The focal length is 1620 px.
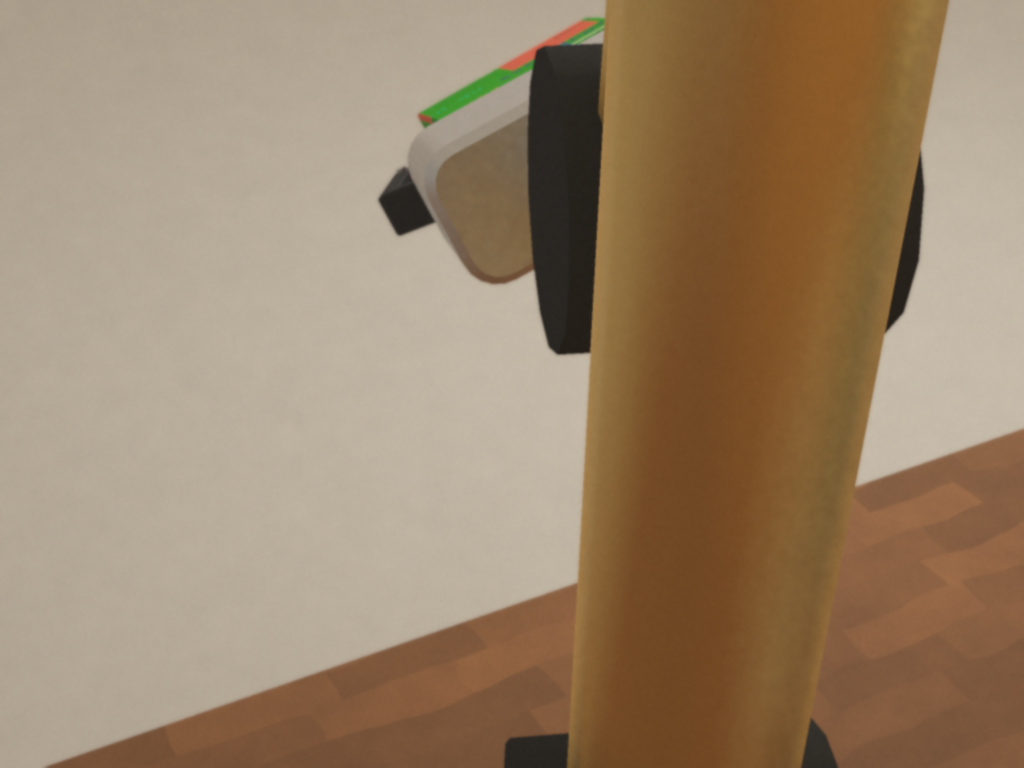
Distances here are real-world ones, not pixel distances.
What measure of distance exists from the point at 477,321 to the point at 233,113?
32.26 inches

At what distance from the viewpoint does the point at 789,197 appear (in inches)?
12.51

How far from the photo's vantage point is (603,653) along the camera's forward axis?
0.42 m

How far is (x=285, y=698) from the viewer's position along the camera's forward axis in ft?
2.44

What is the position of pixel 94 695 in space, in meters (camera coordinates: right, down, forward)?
(-0.418, 0.312, 1.626)

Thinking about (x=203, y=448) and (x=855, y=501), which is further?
(x=203, y=448)

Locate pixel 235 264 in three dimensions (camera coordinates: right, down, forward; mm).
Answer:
(-403, -174, 2366)

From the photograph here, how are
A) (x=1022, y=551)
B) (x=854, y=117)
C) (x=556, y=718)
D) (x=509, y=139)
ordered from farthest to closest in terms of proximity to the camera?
(x=1022, y=551) → (x=556, y=718) → (x=509, y=139) → (x=854, y=117)

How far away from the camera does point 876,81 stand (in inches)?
12.06

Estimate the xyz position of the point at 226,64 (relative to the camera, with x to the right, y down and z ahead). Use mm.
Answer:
(-527, -590, 2999)

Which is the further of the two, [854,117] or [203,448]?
[203,448]

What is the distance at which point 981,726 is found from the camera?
2.397 feet

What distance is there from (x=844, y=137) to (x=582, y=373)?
5.959 feet

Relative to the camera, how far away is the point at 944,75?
9.760 ft

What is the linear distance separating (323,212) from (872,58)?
224.1 centimetres

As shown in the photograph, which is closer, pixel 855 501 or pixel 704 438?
pixel 704 438

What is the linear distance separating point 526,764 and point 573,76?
20.2cm

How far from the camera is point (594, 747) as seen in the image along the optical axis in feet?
1.45

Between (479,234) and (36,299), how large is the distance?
1830 millimetres

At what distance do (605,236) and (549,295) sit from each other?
11.3cm

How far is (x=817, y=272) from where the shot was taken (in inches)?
12.99

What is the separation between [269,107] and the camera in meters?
2.84

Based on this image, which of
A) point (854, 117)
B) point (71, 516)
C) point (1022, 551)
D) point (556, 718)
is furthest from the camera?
point (71, 516)
